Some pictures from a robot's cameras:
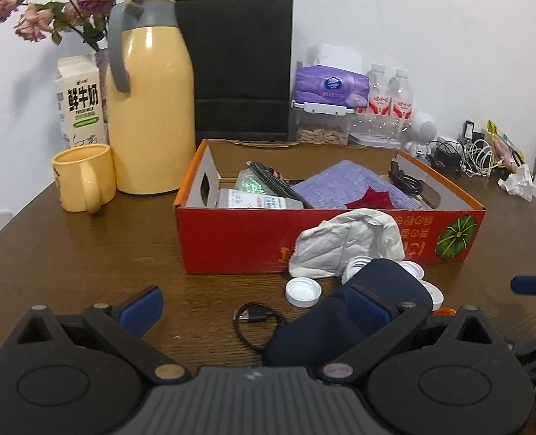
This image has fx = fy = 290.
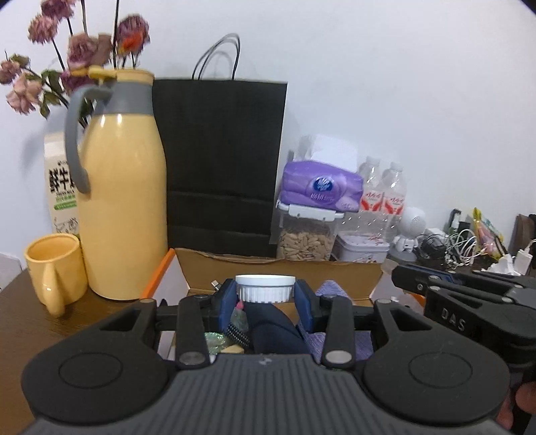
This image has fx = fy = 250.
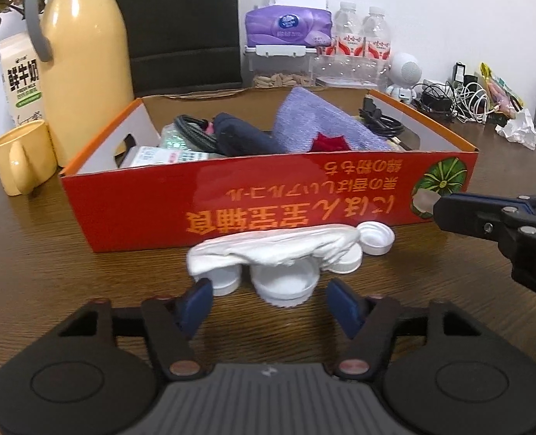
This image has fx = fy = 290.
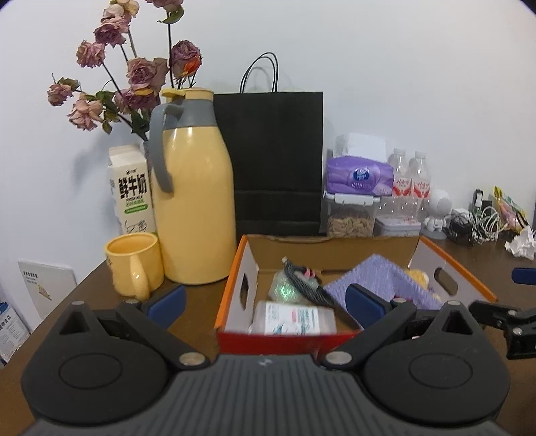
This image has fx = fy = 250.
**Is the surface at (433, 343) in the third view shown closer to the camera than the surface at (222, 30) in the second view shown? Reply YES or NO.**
YES

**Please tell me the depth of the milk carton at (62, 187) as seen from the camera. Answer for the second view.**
31.8 centimeters

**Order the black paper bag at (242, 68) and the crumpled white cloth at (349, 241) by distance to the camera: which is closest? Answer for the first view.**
the crumpled white cloth

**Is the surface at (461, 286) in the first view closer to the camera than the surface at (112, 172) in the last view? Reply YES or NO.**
YES

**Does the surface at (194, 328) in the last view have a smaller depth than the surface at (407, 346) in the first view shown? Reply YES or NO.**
NO

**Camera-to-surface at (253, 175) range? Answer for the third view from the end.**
40.7 centimeters

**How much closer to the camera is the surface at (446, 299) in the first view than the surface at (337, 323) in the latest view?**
5.9 centimeters

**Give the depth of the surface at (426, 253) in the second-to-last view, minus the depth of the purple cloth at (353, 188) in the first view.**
-13.4 centimeters

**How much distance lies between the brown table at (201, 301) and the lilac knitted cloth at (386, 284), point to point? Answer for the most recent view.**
26.0 centimeters

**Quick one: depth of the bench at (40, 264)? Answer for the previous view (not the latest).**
18.8 centimeters

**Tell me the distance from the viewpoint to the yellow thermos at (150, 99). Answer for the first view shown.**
33.9 centimeters

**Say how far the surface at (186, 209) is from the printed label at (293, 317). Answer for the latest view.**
21.9 centimeters

